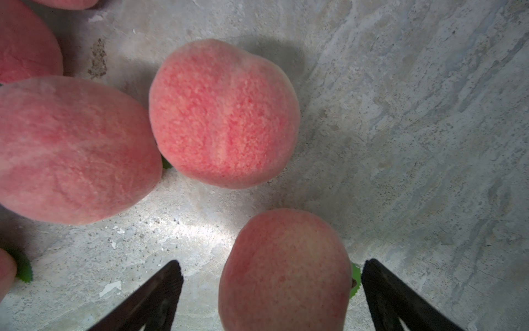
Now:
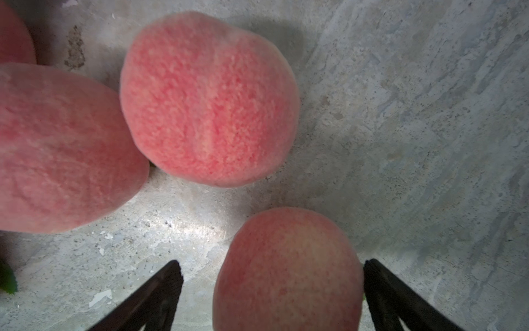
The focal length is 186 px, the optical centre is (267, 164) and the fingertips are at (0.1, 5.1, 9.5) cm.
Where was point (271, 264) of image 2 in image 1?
[272, 256]
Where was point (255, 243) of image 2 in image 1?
[258, 238]
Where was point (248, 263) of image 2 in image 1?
[252, 255]
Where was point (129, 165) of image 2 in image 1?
[146, 166]
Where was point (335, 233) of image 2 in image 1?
[328, 232]
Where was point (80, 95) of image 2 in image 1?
[109, 104]
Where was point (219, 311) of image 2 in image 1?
[224, 296]
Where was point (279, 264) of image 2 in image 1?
[279, 256]
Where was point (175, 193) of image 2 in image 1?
[184, 193]
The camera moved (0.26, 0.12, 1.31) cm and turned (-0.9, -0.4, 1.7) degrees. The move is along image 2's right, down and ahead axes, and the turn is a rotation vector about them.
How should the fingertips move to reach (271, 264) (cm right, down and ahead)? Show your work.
Same point in image 1: (272, 256)
Lens distortion: small
With the camera's turn undone = (272, 256) rotated by (0.9, 0.4, -1.7) degrees = (276, 252)
Disparity in y = 252 − 264 = -12 px
Pixels from centre = 252 − 164 = 88 px
Depth = (focal length × move down − pixels from centre × move ahead) ÷ disparity = (186 × 0.12 − 88 × 1.31) ÷ (-12) = (22.32 − 115.28) ÷ (-12) = -92.96 ÷ (-12) = 7.7 cm
Right of the camera ≈ 0.2 cm
Down from the camera ≈ 3.9 cm
Offset = (right, down, depth) − fingertips = (0.2, 3.9, 7.7) − (0.1, 5.1, 9.5) = (0.1, -1.2, -1.8) cm
Would the fingertips close on that exact spot? no
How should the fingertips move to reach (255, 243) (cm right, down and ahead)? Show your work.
Same point in image 1: (258, 238)
Lens distortion: small
With the camera's turn undone = (258, 238) rotated by (0.9, 0.4, -1.7) degrees = (261, 235)
Disparity in y = 235 − 243 = -8 px, too small to triangulate
Depth ≈ 8.4 cm
Right of the camera ≈ -0.5 cm
Down from the camera ≈ 3.4 cm
Offset = (right, down, depth) − fingertips = (-0.5, 3.4, 8.4) − (0.1, 5.1, 9.5) = (-0.6, -1.7, -1.1) cm
Would the fingertips close on that exact spot? no
